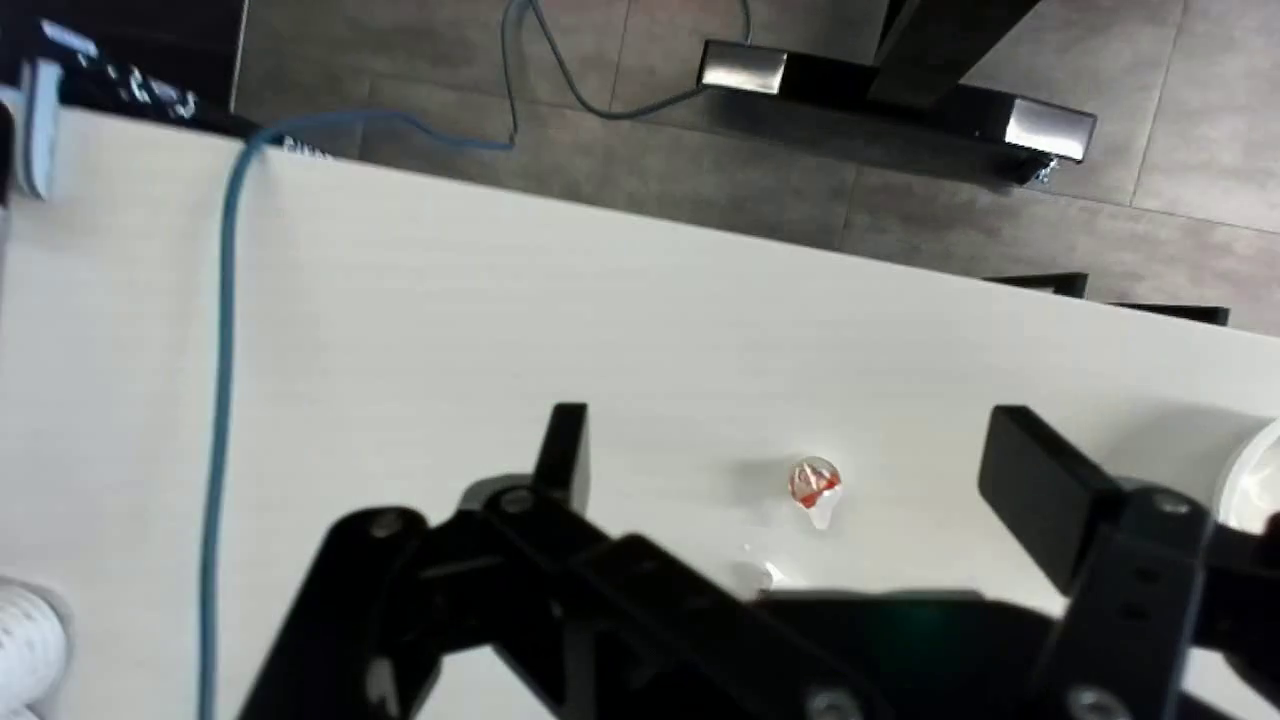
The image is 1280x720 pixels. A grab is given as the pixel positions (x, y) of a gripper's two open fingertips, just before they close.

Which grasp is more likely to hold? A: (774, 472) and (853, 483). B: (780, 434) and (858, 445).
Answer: A

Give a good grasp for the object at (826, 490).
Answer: [[774, 485], [853, 487]]

